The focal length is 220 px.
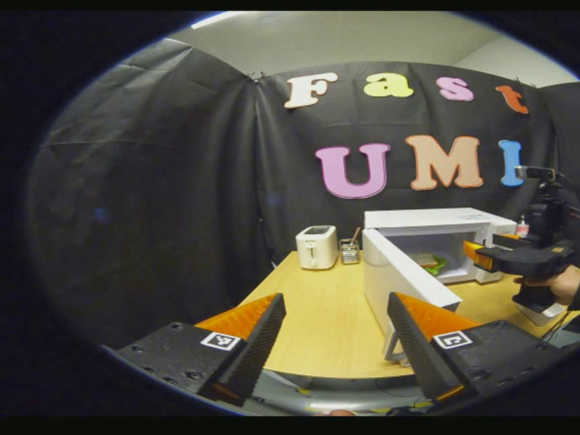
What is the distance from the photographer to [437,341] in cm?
5.6

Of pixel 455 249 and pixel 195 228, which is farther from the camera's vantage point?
pixel 195 228

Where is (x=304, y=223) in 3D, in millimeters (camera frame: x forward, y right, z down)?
(931, 65, 30)

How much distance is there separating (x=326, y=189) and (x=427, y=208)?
0.454 m

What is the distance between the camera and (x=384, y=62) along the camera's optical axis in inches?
27.41

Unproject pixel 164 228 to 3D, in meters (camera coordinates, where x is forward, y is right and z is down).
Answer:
(0.617, -0.426, 0.037)

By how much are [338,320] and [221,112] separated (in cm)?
96.4

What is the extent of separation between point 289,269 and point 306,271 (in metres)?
0.076

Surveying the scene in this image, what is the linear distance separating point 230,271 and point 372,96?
3.529 ft

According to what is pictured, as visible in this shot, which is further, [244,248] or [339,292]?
[244,248]

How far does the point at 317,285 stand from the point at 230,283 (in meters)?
0.408

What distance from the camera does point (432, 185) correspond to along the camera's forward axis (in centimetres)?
73.4

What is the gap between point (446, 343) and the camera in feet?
0.172

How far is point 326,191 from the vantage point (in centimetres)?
88.1

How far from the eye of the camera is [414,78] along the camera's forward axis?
2.198 ft

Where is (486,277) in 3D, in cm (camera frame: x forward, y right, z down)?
(39.5, 56.9, 21.1)

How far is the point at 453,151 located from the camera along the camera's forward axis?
673 mm

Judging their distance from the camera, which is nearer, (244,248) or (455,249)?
(455,249)

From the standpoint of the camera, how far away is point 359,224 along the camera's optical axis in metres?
0.863

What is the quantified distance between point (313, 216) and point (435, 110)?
2.649 ft

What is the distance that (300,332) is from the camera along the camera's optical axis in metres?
0.426
